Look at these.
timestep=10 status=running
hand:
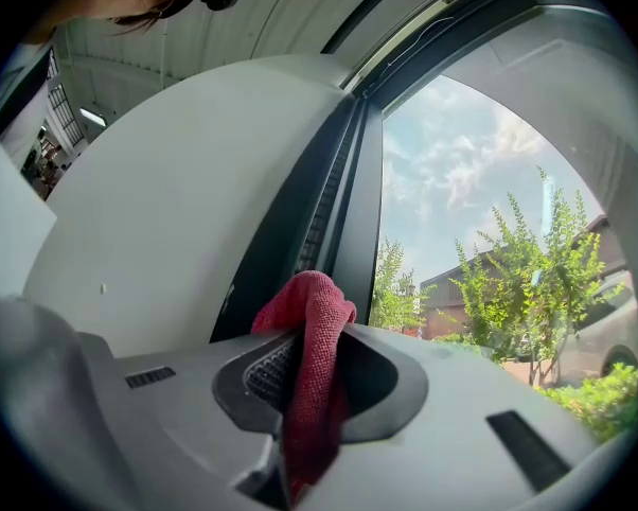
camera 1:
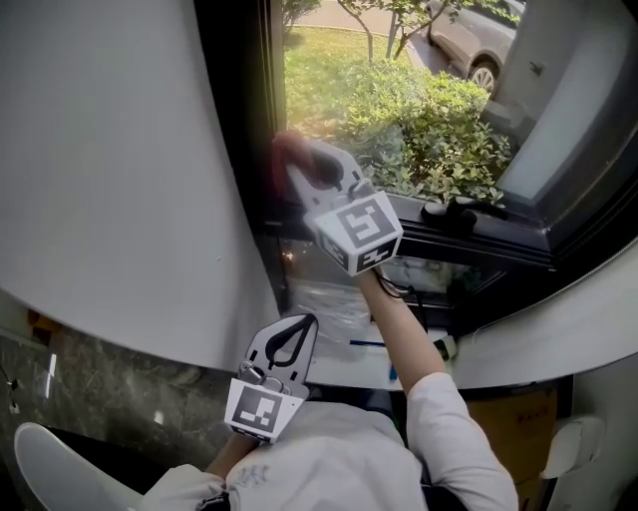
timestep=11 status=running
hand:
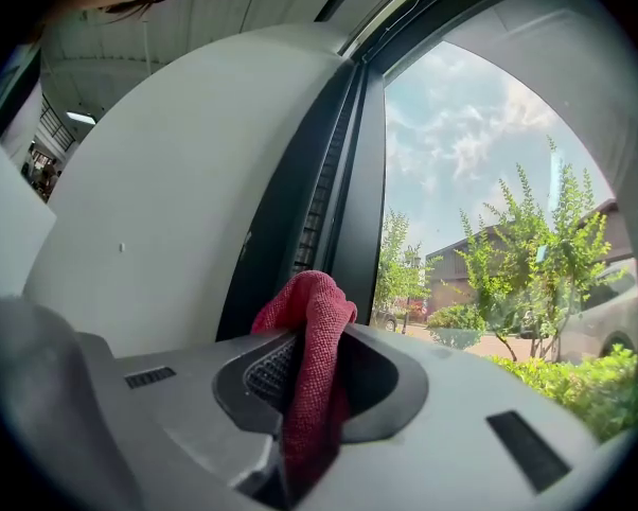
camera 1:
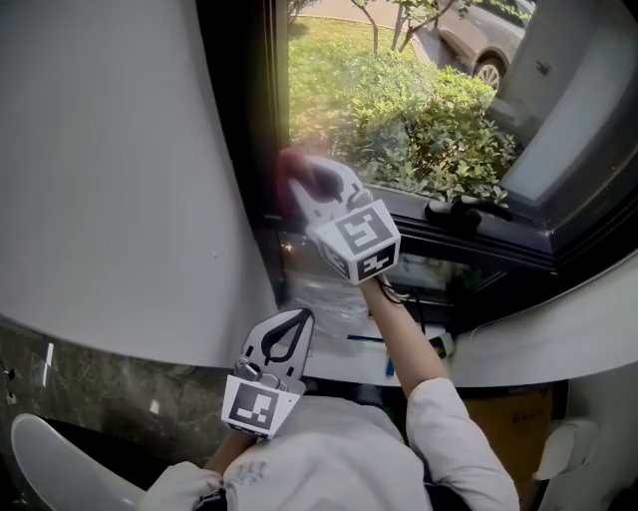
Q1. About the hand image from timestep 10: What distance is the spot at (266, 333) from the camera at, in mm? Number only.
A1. 84

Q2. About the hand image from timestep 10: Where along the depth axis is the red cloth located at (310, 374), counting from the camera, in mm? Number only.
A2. 77

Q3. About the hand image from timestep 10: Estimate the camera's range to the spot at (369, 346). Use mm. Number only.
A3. 71

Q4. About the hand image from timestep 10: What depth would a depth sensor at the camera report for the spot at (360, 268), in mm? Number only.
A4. 156

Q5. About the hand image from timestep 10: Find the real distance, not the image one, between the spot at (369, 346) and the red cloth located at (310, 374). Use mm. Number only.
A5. 36

